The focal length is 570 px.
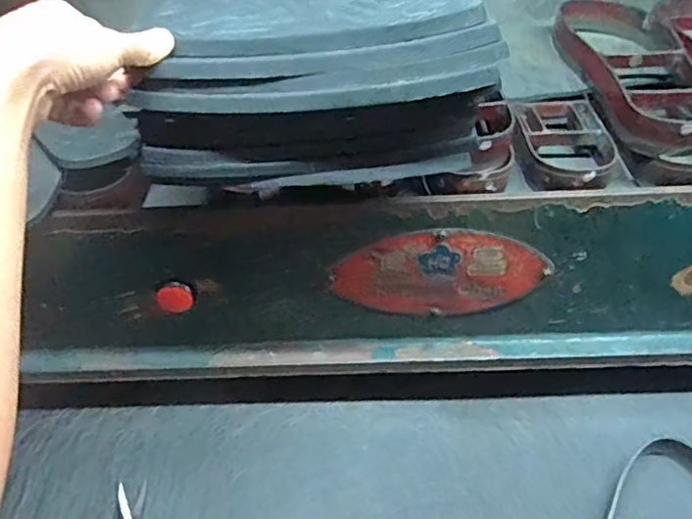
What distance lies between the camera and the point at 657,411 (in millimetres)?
710

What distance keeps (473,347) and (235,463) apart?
1.048 feet

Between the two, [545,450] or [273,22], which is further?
[545,450]

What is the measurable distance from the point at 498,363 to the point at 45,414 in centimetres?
58.4

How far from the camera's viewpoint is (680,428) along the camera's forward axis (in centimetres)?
69.2

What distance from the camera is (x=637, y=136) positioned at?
22.27 inches

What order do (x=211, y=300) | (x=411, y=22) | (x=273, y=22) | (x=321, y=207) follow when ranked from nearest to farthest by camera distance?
(x=411, y=22)
(x=273, y=22)
(x=321, y=207)
(x=211, y=300)

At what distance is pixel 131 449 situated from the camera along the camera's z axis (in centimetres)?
70.3

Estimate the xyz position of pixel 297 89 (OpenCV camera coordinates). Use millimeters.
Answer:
(-35, -124, 413)

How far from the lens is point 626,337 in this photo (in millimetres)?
668

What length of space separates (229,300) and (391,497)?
28.8 centimetres

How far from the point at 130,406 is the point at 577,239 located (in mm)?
587

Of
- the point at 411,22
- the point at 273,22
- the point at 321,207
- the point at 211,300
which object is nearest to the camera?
the point at 411,22

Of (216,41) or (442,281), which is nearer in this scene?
(216,41)

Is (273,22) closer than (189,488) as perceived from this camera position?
Yes

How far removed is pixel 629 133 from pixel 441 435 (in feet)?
1.316

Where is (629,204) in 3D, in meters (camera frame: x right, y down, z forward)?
(0.277, -0.054, 0.555)

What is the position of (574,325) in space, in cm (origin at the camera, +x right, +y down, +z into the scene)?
(26.8, 7.7, 66.6)

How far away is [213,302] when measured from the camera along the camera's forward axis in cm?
64.4

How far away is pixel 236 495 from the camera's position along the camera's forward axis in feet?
2.160

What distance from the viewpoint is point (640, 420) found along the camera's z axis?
705 mm

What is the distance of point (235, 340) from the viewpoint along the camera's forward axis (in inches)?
26.36

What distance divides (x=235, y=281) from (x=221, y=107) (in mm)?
252
